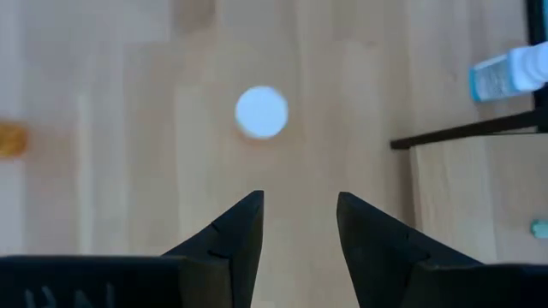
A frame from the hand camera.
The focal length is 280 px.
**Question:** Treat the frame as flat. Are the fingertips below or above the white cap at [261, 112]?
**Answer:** In the frame, the fingertips are below the white cap at [261, 112].

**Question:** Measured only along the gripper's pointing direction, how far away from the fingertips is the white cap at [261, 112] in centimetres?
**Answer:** Roughly 14.2 centimetres.

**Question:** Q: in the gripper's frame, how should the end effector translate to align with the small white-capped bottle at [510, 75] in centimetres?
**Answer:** 25.0 centimetres right and 3.6 centimetres up to line up with the small white-capped bottle at [510, 75].

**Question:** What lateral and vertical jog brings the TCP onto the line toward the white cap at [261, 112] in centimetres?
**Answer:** The move is 2.4 centimetres left and 0.9 centimetres up.

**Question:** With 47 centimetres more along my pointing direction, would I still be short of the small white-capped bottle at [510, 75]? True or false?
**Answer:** false

